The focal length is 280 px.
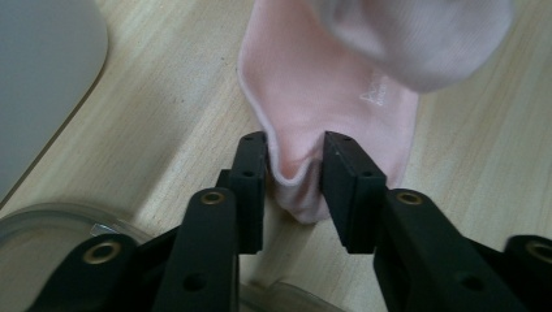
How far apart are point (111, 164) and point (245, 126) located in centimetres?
5.4

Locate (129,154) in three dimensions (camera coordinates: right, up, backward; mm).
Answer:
(-58, 1, -111)

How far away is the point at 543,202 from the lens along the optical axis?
0.118 metres

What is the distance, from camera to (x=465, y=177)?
0.388 ft

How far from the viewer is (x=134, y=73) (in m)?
0.118

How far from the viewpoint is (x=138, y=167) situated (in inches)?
4.33

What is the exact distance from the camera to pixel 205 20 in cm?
12.6

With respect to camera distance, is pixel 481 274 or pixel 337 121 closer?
pixel 481 274

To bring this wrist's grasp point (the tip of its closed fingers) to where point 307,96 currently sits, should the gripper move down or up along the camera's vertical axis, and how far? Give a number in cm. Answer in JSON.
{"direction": "up", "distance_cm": 2.3}

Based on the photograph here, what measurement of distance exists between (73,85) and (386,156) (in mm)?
119

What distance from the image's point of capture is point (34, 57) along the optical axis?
86 millimetres

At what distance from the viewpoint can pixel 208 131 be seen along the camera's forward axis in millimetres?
115

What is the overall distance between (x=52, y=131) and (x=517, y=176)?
7.44 inches

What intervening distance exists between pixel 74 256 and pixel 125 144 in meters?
0.076

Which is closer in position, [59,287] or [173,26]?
[59,287]

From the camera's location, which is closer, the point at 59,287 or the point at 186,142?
the point at 59,287

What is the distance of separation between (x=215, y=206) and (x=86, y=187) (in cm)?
7.9

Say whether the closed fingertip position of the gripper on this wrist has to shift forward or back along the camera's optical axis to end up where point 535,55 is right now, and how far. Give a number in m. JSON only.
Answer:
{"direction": "forward", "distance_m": 0.023}

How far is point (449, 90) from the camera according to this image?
127 millimetres

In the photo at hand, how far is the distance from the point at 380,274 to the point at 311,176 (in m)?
0.037

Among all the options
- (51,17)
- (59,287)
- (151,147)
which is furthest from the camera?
(151,147)

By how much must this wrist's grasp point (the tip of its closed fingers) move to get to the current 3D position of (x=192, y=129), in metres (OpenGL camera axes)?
(-0.044, 0.013, -0.003)

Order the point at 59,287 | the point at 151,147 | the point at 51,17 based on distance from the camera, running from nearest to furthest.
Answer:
1. the point at 59,287
2. the point at 51,17
3. the point at 151,147

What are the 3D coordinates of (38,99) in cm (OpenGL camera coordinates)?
(-7.9, 1.9, -9.4)

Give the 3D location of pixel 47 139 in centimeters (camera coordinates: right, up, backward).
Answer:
(-8.6, 0.6, -10.6)

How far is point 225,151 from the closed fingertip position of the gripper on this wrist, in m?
0.030

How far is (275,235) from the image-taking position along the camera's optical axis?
108mm
